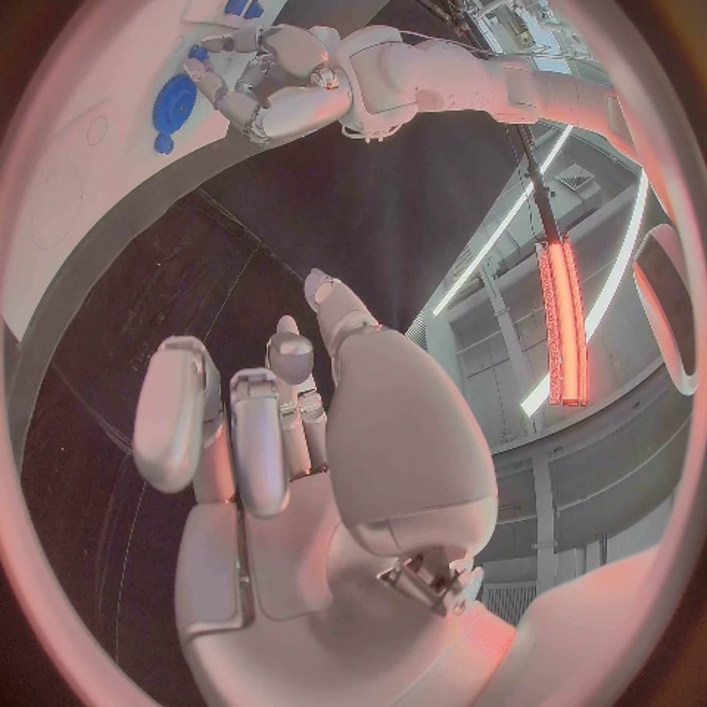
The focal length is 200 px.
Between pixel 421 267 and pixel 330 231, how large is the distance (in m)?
0.56

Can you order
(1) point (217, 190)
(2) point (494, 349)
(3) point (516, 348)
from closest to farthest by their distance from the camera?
(1) point (217, 190), (3) point (516, 348), (2) point (494, 349)

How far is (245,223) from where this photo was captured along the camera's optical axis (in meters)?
0.73

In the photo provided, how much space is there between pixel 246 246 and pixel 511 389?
8.975 feet

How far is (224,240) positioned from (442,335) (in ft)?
8.44

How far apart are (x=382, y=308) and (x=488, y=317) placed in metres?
2.18

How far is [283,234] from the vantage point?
81.5 centimetres

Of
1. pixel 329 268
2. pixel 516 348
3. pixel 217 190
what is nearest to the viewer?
pixel 217 190

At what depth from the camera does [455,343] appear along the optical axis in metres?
2.75

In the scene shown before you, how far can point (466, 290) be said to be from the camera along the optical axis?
9.091 ft

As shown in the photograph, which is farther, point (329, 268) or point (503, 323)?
point (503, 323)

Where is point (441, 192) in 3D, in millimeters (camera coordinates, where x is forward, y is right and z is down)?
(788, 465, -632)

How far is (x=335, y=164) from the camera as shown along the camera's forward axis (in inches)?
25.83

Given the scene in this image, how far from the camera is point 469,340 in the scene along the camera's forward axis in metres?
2.58

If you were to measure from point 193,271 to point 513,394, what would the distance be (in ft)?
9.46

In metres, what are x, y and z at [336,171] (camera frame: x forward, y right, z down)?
(0.676, -0.039, -0.587)

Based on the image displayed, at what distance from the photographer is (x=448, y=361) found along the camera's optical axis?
91.98 inches

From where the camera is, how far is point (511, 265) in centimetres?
215.5

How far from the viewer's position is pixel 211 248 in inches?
25.75

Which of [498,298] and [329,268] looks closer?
[329,268]

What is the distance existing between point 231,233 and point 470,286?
10.462ft

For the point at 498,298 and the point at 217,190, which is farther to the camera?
the point at 498,298

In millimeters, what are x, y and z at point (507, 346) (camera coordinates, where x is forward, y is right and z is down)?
(1678, 1685, -50)
